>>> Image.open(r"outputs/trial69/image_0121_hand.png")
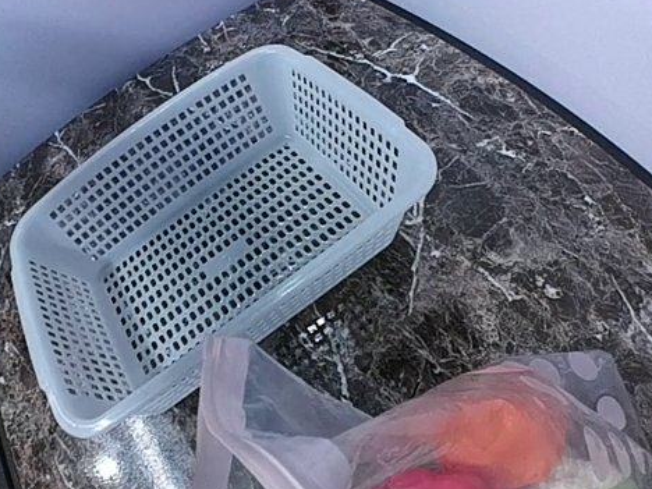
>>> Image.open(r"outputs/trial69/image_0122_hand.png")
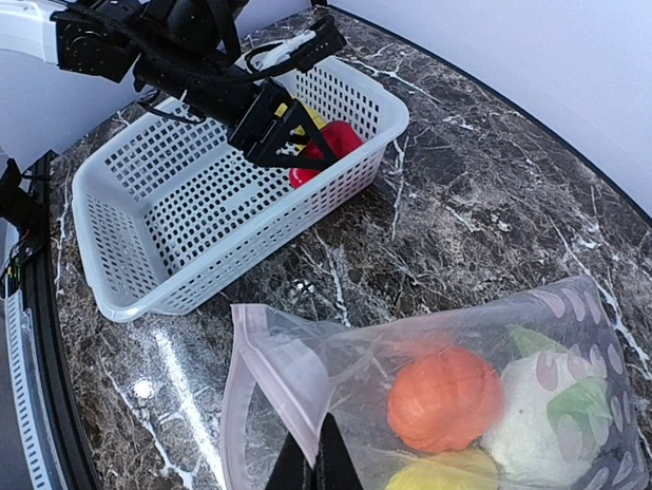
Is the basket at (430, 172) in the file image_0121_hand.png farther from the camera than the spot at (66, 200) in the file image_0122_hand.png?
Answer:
no
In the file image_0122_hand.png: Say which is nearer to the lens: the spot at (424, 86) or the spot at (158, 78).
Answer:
the spot at (158, 78)
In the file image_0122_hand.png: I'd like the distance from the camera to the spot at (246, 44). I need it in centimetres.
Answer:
66.1 centimeters
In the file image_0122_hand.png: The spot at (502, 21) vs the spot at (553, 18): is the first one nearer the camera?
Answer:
no
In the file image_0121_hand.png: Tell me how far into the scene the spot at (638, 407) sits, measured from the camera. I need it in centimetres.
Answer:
30.9 centimeters
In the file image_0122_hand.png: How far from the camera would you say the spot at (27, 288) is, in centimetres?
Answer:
43.9 centimeters
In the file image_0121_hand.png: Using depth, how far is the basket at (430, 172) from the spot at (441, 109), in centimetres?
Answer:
20.7 centimeters
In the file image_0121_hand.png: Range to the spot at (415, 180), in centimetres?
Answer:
33.8 centimeters
